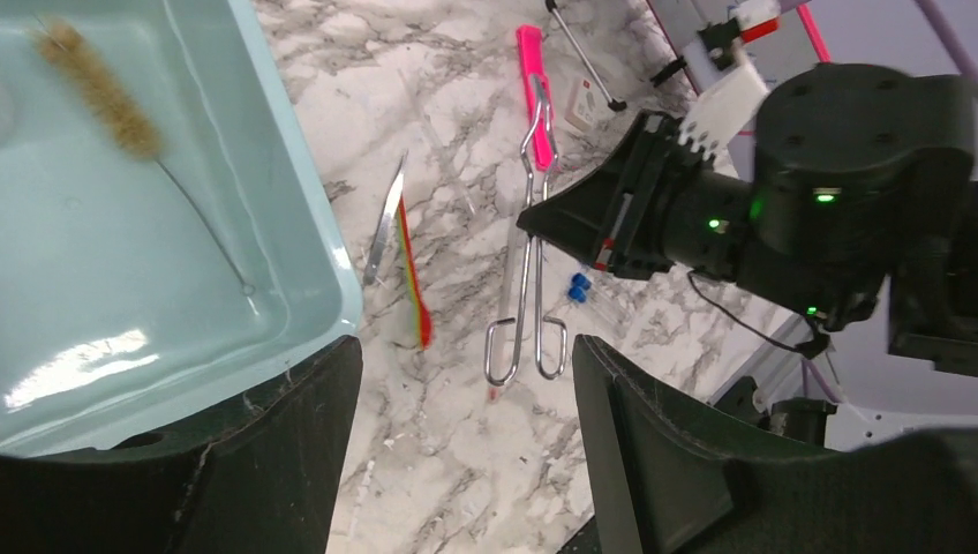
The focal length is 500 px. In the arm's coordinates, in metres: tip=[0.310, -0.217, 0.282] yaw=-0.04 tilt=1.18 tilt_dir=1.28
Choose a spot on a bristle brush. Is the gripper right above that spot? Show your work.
Bristle brush: pixel (66, 49)
Spot straight below the gripper: (294, 382)
Offset right in the image ≈ -0.161 m
Offset up in the image ≈ 0.207 m
Image right, in the arm's axes = (cos(yaw), sin(yaw)) = (cos(-0.04), sin(-0.04)) = (0.999, -0.040)
Image up, in the arm's axes = (-sin(yaw), cos(yaw)) = (0.040, 0.999)
Move = offset right × image right + offset up × image up = -0.161 × (0.999, -0.040) + 0.207 × (0.040, 0.999) = (-0.153, 0.213) m
New position = tip + move = (0.310, -0.217) + (-0.153, 0.213) = (0.157, -0.004) m
Length of the move = √((-0.153)² + 0.213²) = 0.262 m
Lined up (within 0.02 m)? 0.262 ≥ 0.02, so no
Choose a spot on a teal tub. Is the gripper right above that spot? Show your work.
Teal tub: pixel (137, 337)
Spot straight below the gripper: (294, 382)
Offset right in the image ≈ -0.099 m
Offset up in the image ≈ 0.026 m
Image right, in the arm's axes = (cos(yaw), sin(yaw)) = (cos(-0.04), sin(-0.04)) = (0.999, -0.040)
Image up, in the arm's axes = (-sin(yaw), cos(yaw)) = (0.040, 0.999)
Move = offset right × image right + offset up × image up = -0.099 × (0.999, -0.040) + 0.026 × (0.040, 0.999) = (-0.098, 0.030) m
New position = tip + move = (0.310, -0.217) + (-0.098, 0.030) = (0.212, -0.187) m
Length of the move = √((-0.098)² + 0.030²) = 0.102 m
Lined up (within 0.02 m)? 0.102 ≥ 0.02, so no
